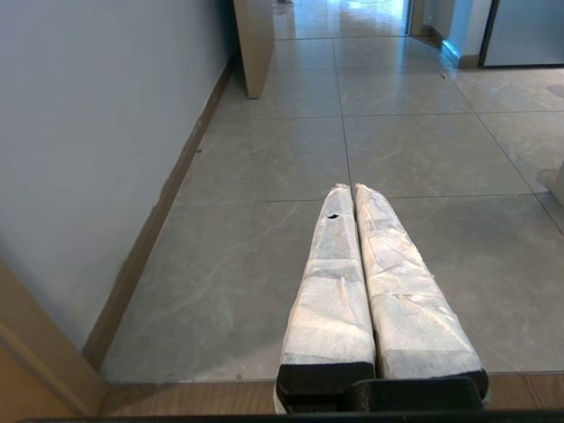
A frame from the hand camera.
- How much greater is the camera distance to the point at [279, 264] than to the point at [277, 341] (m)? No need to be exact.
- 0.21 metres
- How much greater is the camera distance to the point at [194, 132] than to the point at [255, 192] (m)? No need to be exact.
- 0.24 metres
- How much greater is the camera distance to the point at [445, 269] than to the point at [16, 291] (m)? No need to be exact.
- 0.35 metres
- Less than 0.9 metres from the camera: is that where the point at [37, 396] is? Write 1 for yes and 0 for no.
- 1
